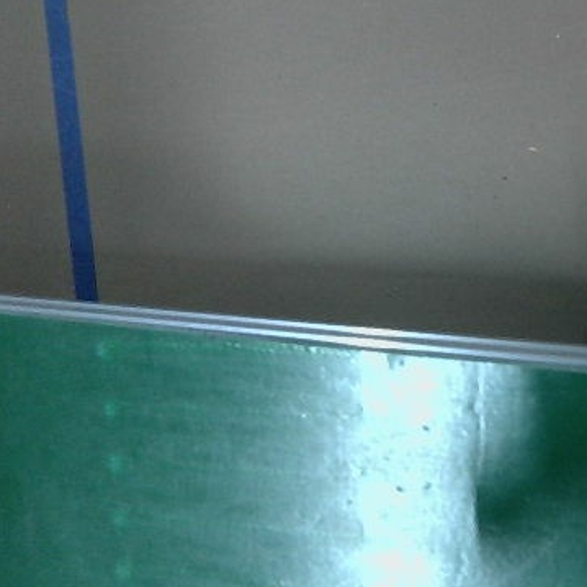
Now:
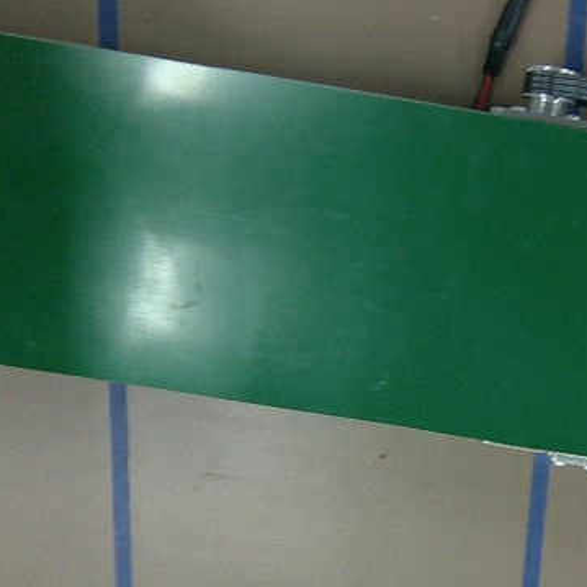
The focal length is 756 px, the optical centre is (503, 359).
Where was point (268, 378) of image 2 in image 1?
out of view
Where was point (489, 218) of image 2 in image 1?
out of view
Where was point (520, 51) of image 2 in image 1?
out of view
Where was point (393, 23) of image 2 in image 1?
[464, 169]
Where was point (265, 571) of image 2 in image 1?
out of view
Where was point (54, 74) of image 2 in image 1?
out of view
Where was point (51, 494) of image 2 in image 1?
out of view
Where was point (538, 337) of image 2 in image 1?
out of view
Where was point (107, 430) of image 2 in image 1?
out of view
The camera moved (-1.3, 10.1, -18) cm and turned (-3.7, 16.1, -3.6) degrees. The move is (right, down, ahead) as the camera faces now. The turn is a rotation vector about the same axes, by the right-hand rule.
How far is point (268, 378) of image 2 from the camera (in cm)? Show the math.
In image 1: out of view, so can't triangulate
Estimated depth ≈ 36.8 cm
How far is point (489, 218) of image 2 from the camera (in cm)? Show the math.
In image 1: out of view, so can't triangulate
Estimated depth ≈ 34.9 cm
